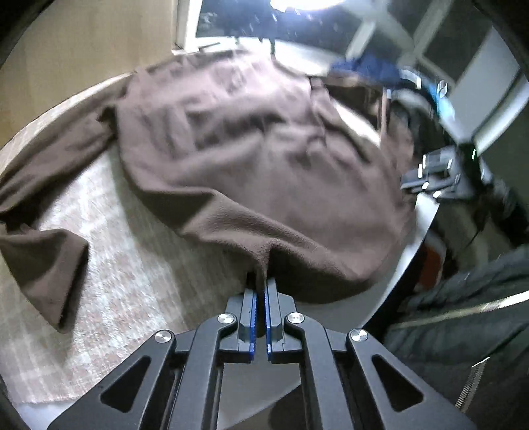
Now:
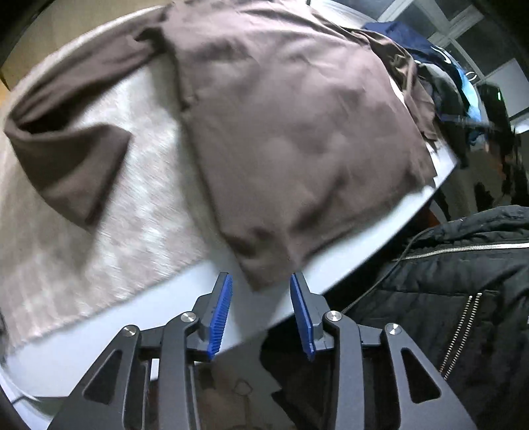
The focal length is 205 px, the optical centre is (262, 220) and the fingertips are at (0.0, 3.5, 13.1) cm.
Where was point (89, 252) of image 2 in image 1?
[68, 350]
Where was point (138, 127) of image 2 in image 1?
[97, 229]
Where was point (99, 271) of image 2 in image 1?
[79, 366]
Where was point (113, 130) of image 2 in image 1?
[71, 238]
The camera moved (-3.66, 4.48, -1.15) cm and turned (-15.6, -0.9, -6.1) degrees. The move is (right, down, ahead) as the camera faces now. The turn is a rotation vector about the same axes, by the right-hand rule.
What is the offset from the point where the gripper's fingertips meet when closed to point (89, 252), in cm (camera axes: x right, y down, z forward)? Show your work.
Same point in image 1: (68, 350)
Lens distortion: too large to triangulate
Depth by eye ≈ 13.6 cm
Right of the camera ≈ -15.9 cm
Down from the camera ≈ 3.0 cm
From the fingertips = (right, down, depth) - fingertips = (-15.9, 3.0, 13.6) - (0.0, 3.5, 13.1) = (-15.9, -0.5, 0.5) cm
Between the fingers? no
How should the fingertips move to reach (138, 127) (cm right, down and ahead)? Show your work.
Same point in image 1: (97, 229)
Lens distortion: too large to triangulate
Depth by eye ≈ 16.9 cm
Right of the camera ≈ -13.1 cm
Down from the camera ≈ -9.8 cm
From the fingertips = (right, down, depth) - fingertips = (-13.1, -9.8, 16.9) - (0.0, 3.5, 13.1) = (-13.1, -13.3, 3.8) cm
Between the fingers? no
